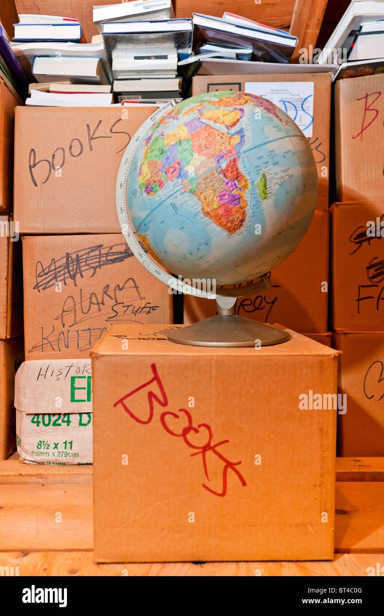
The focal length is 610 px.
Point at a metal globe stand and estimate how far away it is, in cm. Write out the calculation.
Pixel: (229, 330)
Edges: (169, 334), (288, 334)
Apparent size = 288 - 169 = 119 px
Physical size ~ 19.3 cm
Distance = focal length * physical size / apparent size = 610 * 19.3 / 119 = 98.9 cm
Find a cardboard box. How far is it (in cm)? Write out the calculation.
Pixel: (212, 449)
Edges: (96, 421), (334, 478)
Apparent size = sqrt((334 - 96)**2 + (478 - 421)**2) = 245 px
Physical size ~ 36.4 cm
Distance = focal length * physical size / apparent size = 610 * 36.4 / 245 = 90.6 cm
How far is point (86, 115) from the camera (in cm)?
126.0
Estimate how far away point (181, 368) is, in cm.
90.2
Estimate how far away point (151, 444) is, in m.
0.902
